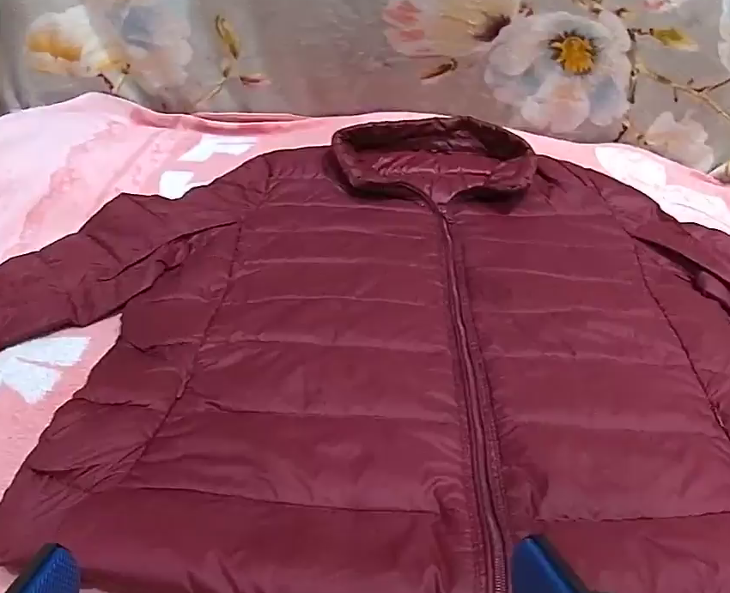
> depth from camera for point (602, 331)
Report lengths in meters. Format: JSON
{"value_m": 0.351}
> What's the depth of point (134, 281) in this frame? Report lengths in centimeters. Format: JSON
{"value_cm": 40.8}
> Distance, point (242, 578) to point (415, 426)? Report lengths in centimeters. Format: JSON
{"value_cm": 12.0}
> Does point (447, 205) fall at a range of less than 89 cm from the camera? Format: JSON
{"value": true}
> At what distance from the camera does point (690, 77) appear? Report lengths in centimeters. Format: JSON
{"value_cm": 61.7}
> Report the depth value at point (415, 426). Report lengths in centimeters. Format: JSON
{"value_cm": 26.2}
